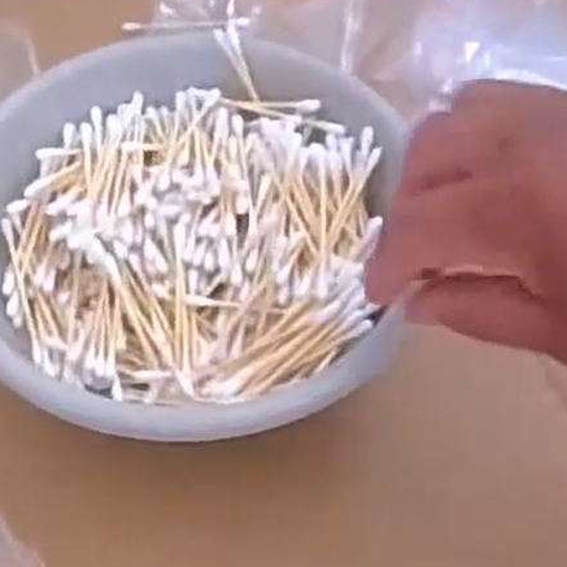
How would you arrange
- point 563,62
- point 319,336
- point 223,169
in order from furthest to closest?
point 563,62 → point 223,169 → point 319,336

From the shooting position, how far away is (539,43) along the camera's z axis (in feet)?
1.621

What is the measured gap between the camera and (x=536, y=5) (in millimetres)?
524

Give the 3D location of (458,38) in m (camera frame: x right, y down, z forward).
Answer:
(0.091, -0.127, 0.480)

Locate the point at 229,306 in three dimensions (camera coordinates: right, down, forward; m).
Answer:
(-0.022, 0.010, 0.358)

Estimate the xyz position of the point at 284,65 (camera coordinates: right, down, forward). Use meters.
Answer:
(0.000, -0.093, 0.391)

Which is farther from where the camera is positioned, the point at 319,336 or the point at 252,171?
the point at 252,171

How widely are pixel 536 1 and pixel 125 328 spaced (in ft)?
1.058

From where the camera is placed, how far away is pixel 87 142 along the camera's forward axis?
38.9 cm

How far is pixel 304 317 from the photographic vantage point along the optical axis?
345mm

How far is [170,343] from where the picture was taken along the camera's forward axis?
1.154 ft

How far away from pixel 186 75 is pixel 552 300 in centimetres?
22.3

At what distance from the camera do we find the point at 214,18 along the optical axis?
49.9 cm

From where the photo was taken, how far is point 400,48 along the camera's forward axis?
480mm

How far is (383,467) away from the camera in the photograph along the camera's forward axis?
37.1 cm

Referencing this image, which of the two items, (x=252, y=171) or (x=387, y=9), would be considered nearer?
(x=252, y=171)

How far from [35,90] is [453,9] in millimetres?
243

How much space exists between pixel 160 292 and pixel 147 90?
102mm

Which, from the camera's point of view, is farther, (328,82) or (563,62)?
(563,62)

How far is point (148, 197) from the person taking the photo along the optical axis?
367 millimetres

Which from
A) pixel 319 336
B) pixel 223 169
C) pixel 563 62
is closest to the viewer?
pixel 319 336

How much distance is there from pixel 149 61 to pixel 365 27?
0.140 meters

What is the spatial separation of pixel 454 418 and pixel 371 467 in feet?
0.133
